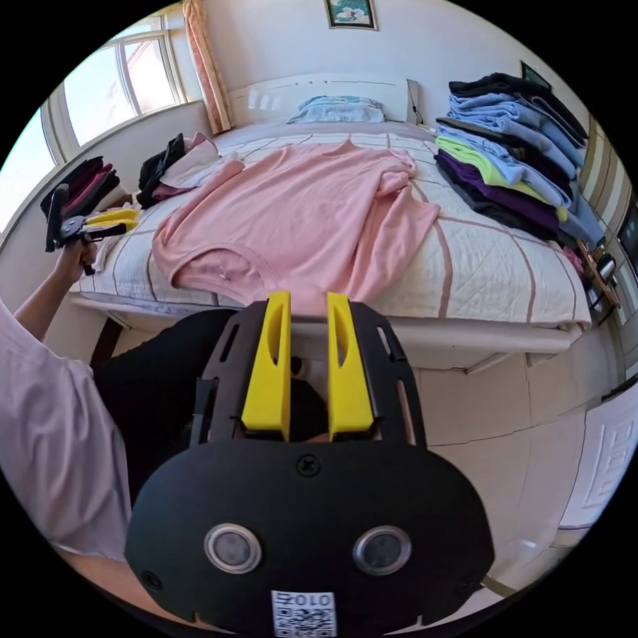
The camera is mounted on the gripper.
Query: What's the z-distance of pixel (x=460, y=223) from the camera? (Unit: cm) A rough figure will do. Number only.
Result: 27
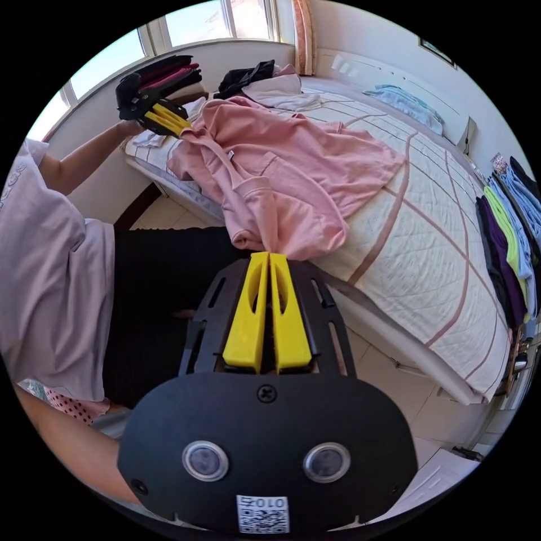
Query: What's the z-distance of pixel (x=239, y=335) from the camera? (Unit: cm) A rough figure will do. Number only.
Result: 7
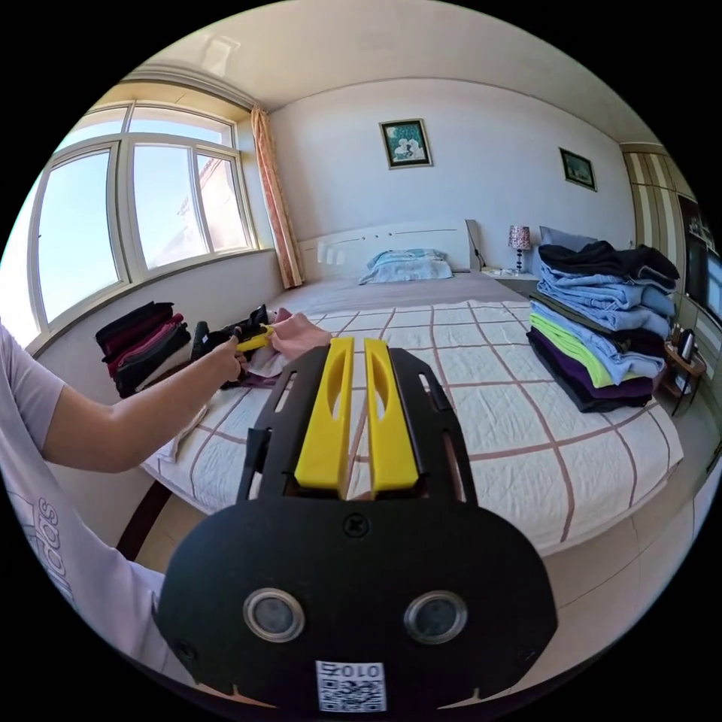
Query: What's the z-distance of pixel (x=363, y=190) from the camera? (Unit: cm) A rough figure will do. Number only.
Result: 164
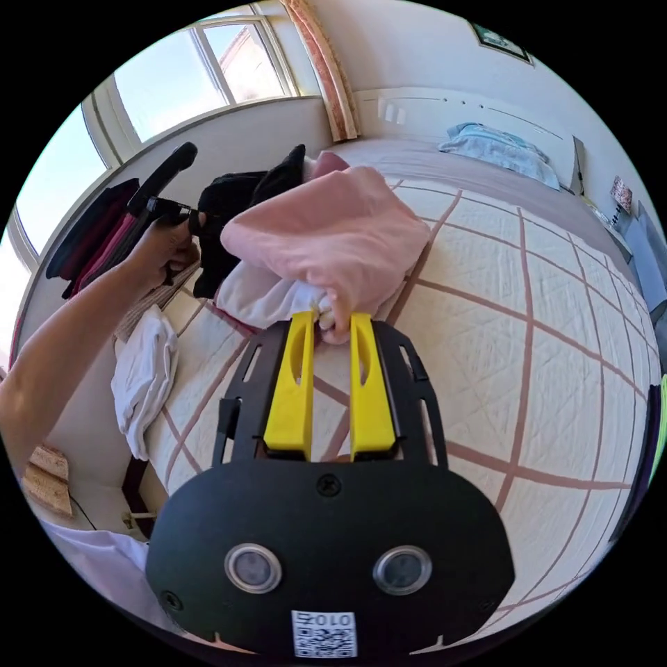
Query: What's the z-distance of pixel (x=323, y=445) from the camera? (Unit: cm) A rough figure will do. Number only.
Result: 18
